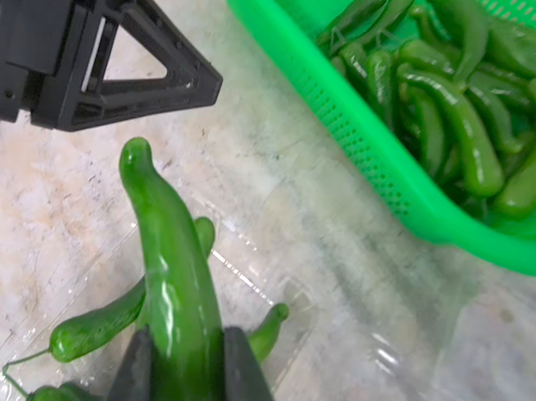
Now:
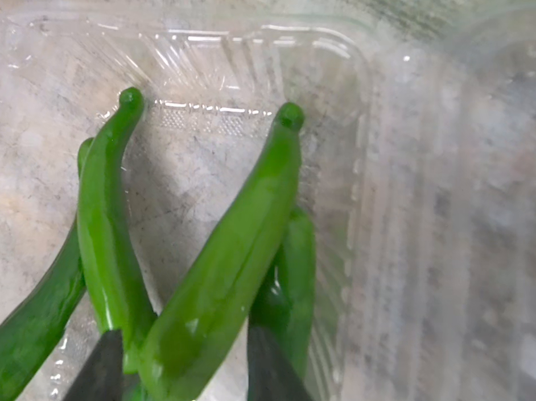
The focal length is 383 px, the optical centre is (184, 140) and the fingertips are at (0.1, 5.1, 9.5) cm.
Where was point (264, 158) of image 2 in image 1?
[262, 327]
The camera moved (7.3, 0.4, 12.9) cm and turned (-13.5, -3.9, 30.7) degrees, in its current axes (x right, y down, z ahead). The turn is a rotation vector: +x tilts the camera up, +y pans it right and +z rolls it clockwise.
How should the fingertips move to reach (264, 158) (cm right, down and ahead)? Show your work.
In image 1: (262, 327)
Lens distortion: small, but non-square pixels can throw off triangulation
Depth ≈ 11.6 cm
Right of the camera = (x - centre x) × depth / focal length = (264 - 184) × 11.6 / 383 = 2.4 cm
Down from the camera = (y - centre y) × depth / focal length = (158 - 140) × 11.6 / 383 = 0.5 cm
From the fingertips = (right, down, depth) - fingertips = (2.4, 0.5, 11.6) - (0.1, 5.1, 9.5) = (2.3, -4.6, 2.1) cm
Would closing now pinch that exact spot? no
